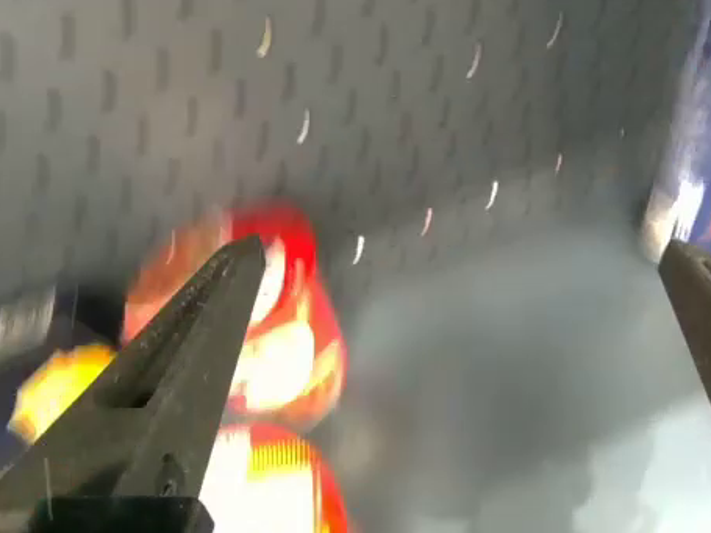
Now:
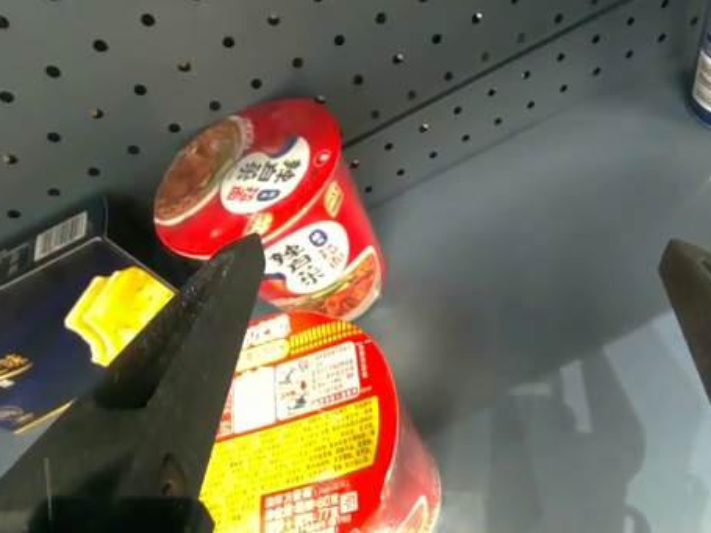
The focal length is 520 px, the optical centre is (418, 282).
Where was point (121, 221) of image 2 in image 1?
[90, 302]
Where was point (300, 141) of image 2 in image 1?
[277, 245]
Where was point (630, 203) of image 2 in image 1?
[580, 327]
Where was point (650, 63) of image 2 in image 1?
[606, 197]
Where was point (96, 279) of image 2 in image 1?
[55, 352]
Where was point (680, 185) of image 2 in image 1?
[626, 314]
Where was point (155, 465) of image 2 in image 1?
on the gripper
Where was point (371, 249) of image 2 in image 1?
[335, 346]
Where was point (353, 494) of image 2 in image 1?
out of view
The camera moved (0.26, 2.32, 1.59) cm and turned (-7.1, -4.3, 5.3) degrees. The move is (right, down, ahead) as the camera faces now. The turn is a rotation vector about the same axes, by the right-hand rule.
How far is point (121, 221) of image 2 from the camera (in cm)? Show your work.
In image 1: (90, 302)
Lens distortion: small
Corrected for the turn = (90, 302) rotated by (7.1, 4.3, -5.3) degrees = (142, 265)
Parallax in y = 265 - 221 = 44 px
Pixels from centre = 265 - 282 = -17 px
Depth = (focal length × move down - pixels from centre × move ahead) / parallax = (520 × 2.32 - (-17) × 1.59) / 44 = (1206.4 - (-27.03)) / 44 = 1233.43 / 44 = 28.0 cm
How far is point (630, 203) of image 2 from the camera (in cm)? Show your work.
In image 1: (580, 327)
Lens distortion: small
Corrected for the turn = (580, 327) rotated by (7.1, 4.3, -5.3) degrees = (624, 245)
Parallax in y = 245 - 203 = 42 px
Pixels from centre = 245 - 282 = -37 px
Depth = (focal length × move down - pixels from centre × move ahead) / parallax = (520 × 2.32 - (-37) × 1.59) / 42 = (1206.4 - (-58.83)) / 42 = 1265.23 / 42 = 30.1 cm
